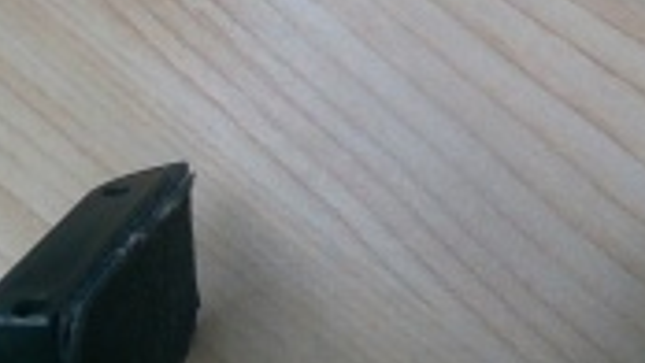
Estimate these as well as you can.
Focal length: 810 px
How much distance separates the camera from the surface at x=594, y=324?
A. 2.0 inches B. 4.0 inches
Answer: B. 4.0 inches
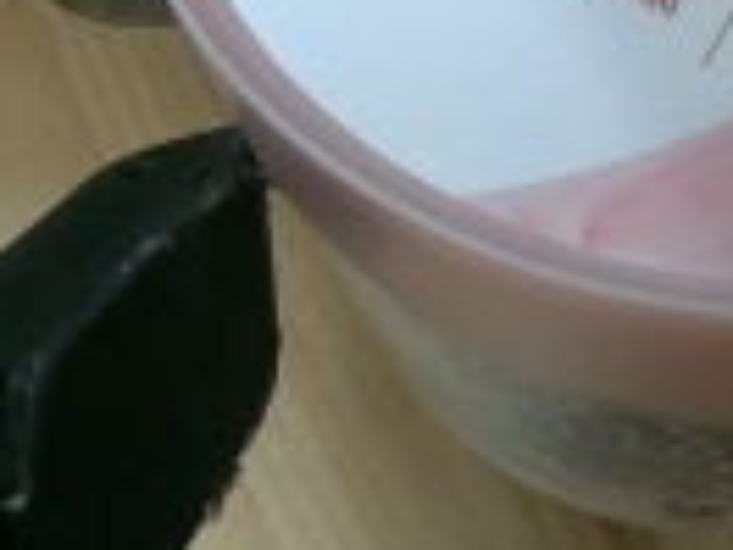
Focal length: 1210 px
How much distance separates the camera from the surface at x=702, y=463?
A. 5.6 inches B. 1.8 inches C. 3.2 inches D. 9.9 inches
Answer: C. 3.2 inches
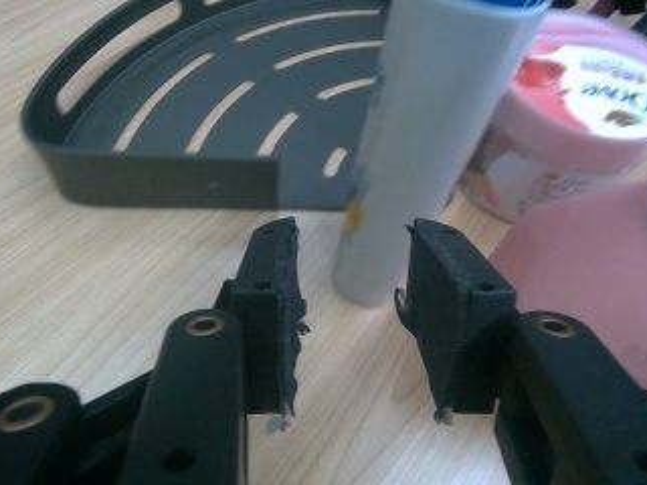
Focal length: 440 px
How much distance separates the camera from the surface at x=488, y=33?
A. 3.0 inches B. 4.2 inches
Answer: B. 4.2 inches
